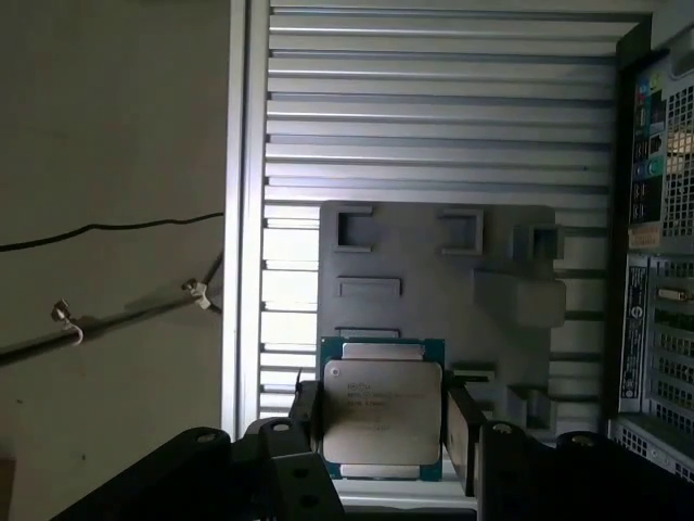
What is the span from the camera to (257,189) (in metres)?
0.404

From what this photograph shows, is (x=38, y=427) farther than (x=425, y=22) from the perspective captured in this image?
Yes

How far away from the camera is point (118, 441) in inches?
50.25

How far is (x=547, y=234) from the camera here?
0.370 m

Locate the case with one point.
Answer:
(653, 272)

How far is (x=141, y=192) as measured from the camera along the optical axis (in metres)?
1.246

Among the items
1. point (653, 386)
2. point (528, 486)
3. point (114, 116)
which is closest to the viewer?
point (528, 486)

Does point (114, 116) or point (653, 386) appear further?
point (114, 116)

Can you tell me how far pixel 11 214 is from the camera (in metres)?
1.254

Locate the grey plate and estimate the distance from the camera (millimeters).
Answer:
(434, 299), 398 millimeters

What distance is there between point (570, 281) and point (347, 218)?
0.218 metres

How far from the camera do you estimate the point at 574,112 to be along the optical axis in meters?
0.395

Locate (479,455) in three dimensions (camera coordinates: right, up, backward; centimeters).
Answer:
(3.4, -4.8, -10.9)

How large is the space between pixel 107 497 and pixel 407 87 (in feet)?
1.294

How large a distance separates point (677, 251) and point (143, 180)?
127.5cm

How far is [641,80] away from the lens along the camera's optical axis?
364 millimetres

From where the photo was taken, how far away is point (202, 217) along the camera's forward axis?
1.239 meters

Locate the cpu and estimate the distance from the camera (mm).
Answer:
(382, 405), 155 mm

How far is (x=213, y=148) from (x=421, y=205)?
39.44 inches

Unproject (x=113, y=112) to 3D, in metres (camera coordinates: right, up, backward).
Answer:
(-0.687, 0.448, -1.242)
